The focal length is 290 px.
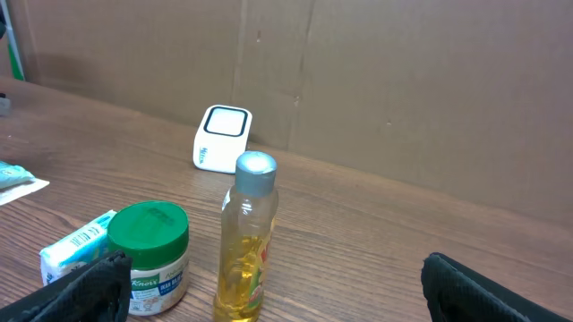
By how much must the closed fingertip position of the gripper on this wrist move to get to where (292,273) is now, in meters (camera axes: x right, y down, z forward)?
(0.010, 0.097, 0.241)

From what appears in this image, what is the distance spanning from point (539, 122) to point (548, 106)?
1.14 inches

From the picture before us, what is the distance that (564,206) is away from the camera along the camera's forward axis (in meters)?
0.537

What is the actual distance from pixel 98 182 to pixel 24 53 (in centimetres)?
68.6

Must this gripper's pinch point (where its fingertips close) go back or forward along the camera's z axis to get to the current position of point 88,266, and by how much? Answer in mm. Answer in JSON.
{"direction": "back", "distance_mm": 17}

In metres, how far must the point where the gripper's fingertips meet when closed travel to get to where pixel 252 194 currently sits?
0.123

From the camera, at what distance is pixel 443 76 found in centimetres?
52.0

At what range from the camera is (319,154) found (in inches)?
25.38

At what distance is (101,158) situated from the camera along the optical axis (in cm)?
49.7

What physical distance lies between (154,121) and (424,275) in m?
0.715

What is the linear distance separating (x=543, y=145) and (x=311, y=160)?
0.421 meters

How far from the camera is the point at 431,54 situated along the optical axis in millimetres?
513

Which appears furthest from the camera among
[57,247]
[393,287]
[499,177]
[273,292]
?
[499,177]

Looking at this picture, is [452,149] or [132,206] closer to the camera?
[132,206]

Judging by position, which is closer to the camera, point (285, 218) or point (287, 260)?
point (287, 260)

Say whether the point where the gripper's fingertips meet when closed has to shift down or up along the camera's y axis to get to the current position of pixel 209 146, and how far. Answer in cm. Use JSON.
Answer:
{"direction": "up", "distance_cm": 5.8}

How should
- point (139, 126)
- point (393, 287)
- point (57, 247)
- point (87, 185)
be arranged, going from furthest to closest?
point (139, 126) → point (87, 185) → point (393, 287) → point (57, 247)

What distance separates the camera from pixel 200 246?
352mm

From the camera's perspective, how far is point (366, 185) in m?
0.565

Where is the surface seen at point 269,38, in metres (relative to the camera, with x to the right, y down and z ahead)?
(-0.030, -0.245, 0.588)

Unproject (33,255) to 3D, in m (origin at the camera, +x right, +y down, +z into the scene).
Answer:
(-0.262, 0.100, 0.301)

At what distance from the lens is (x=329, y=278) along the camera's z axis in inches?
13.23

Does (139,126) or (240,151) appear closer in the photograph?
(240,151)

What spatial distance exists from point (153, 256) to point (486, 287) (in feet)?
0.748

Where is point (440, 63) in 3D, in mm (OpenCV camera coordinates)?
(280, -171, 514)

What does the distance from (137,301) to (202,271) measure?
0.079 m

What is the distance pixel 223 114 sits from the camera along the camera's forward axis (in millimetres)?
552
